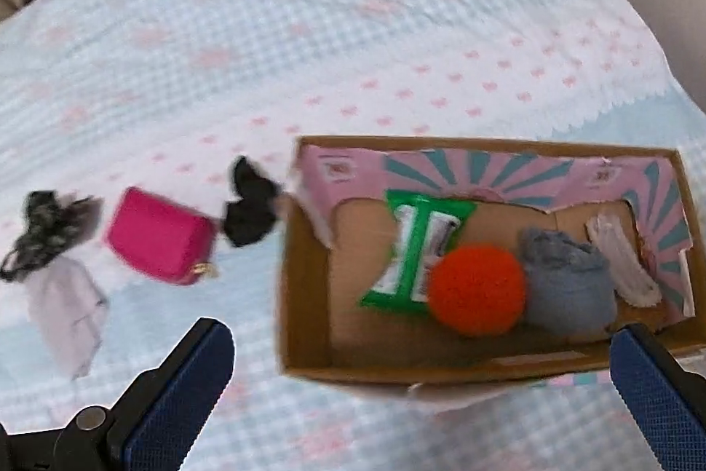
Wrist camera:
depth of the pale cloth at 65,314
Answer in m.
Around 0.337 metres.
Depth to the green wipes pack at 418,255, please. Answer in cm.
Around 34.7 centimetres.
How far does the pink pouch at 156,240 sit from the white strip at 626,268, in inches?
Around 15.7 inches.
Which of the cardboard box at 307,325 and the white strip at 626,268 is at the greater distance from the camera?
The white strip.
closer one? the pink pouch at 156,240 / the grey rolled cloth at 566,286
The grey rolled cloth.
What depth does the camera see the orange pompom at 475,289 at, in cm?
Around 31.8 centimetres.
